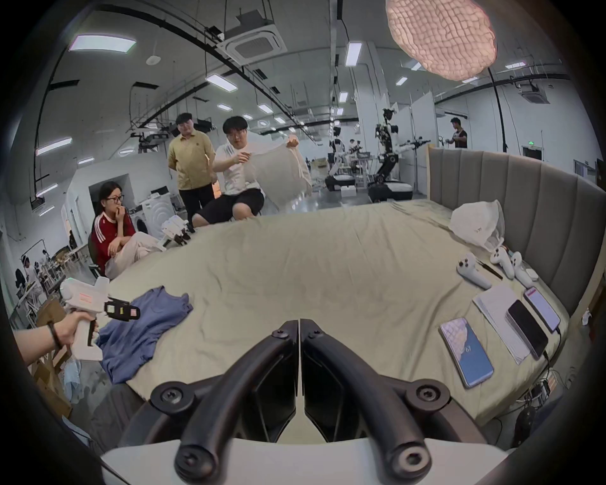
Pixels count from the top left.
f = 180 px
Comparing the point at (406,197) with the point at (245,106), the nearer to the camera is the point at (406,197).
Going straight from the point at (220,212) to the point at (245,106) covers 6.90 m.
The distance from the camera to the point at (186,222) is 1.19 m.
The distance from the camera to the point at (163,295) is 0.50 m.
The camera is separated from the point at (220,212) by 1.57 m.
